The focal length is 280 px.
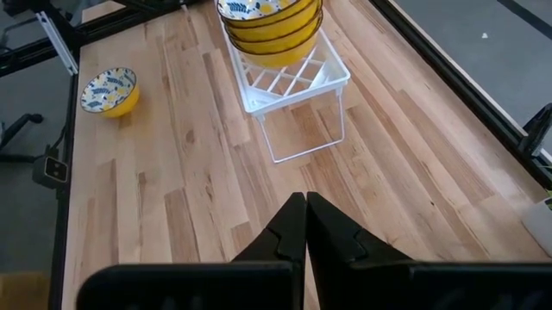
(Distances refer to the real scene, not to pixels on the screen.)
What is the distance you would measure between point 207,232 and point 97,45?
64.9cm

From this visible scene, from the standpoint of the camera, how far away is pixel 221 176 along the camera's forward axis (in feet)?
1.595

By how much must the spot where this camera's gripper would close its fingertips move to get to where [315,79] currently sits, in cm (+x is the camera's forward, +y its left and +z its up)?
(25.5, -3.3, 11.6)

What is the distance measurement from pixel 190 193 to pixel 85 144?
0.939 ft

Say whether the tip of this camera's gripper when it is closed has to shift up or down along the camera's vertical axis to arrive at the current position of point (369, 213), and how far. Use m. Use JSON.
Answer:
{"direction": "down", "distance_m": 0.069}

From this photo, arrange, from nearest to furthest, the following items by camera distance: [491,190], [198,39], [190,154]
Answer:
[491,190]
[190,154]
[198,39]

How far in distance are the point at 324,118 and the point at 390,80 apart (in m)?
0.146

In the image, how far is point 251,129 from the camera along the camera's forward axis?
523 mm

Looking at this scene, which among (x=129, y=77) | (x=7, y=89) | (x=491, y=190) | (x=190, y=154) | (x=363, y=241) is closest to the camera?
(x=363, y=241)

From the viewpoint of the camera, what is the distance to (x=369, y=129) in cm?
48.0

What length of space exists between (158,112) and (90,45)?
0.379 meters

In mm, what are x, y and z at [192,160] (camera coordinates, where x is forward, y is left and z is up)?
(512, 163, -11)

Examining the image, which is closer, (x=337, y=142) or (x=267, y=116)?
(x=337, y=142)

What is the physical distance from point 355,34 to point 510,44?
1477 mm

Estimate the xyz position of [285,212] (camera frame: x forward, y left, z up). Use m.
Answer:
(0.085, -0.001, -0.017)

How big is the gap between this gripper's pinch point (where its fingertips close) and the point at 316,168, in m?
0.356

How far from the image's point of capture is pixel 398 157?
44.7cm

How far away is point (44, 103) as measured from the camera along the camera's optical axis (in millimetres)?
1908

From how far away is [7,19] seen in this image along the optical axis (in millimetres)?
2388

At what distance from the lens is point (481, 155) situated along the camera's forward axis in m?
0.423

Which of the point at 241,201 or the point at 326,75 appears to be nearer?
the point at 326,75

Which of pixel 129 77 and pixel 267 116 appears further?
pixel 129 77

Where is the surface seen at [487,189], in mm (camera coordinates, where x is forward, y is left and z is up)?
(398, -295, -50)

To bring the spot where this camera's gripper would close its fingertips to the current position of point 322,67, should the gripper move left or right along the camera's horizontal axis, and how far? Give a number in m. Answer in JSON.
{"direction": "right", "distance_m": 0.043}

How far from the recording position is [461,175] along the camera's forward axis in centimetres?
41.4

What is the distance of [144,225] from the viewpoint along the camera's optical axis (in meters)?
0.466

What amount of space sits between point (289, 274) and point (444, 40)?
6.441 feet
